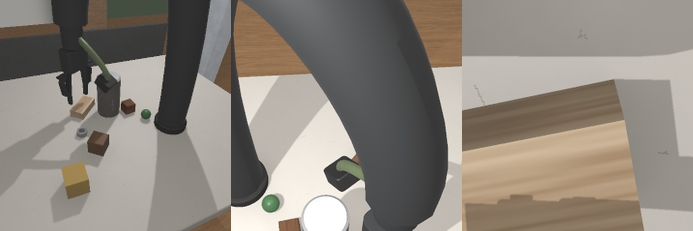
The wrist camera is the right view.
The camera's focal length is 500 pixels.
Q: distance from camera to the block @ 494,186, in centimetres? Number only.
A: 13.0
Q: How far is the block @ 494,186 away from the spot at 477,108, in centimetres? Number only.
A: 2.5
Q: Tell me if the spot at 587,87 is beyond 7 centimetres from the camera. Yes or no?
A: yes
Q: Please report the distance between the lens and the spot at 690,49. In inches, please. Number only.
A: 5.4
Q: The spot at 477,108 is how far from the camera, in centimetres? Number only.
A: 14.3
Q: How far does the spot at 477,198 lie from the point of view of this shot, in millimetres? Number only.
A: 132
